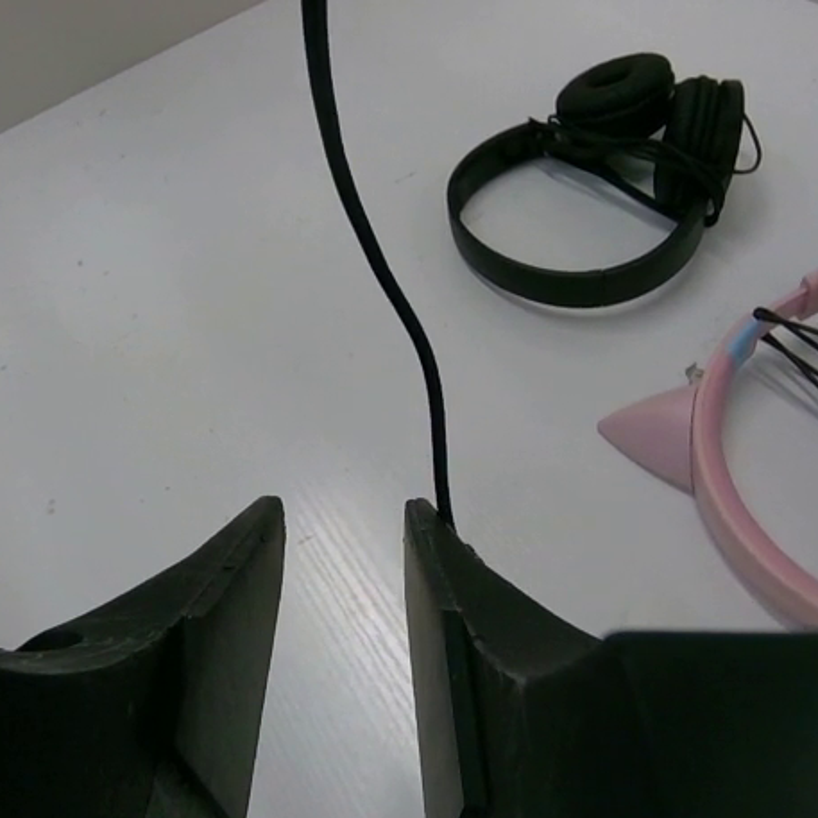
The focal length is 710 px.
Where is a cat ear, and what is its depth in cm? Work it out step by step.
Pixel: (648, 430)
Opposite edges: (603, 436), (689, 439)
Span in the image = √((689 − 603)² + (439 − 436)²) = 86 px
Real span ≈ 3.9 cm
Depth = focal length × real span ÷ span in the image = 710 × 3.9 ÷ 86 = 32.2 cm
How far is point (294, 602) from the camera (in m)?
0.317
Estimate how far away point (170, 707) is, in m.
0.066
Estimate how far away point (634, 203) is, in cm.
41.7
